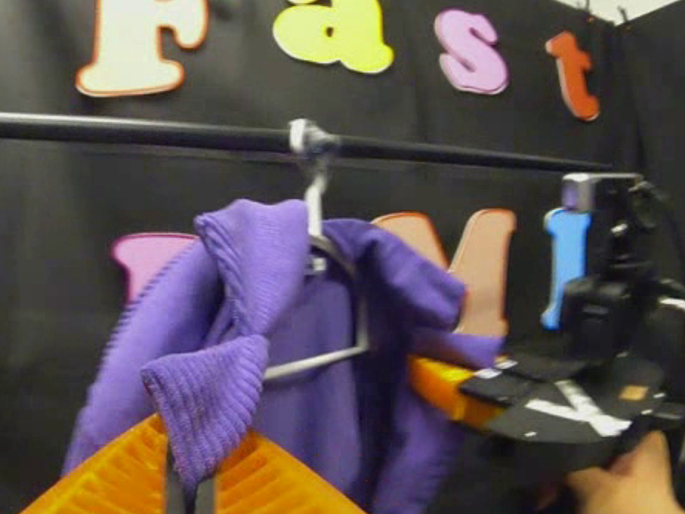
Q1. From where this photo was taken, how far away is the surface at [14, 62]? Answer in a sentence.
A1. In camera coordinates, the surface at [14, 62] has a depth of 22.1 inches.

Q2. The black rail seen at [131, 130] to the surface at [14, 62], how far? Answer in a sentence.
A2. Measured point to point, the black rail seen at [131, 130] and the surface at [14, 62] are 20.7 inches apart.

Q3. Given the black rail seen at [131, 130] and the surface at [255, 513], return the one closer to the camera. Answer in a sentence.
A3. Of the two, the black rail seen at [131, 130] and the surface at [255, 513], the one nearest the camera is the surface at [255, 513].

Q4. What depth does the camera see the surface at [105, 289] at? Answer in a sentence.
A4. The picture puts the surface at [105, 289] at a depth of 24.3 inches.

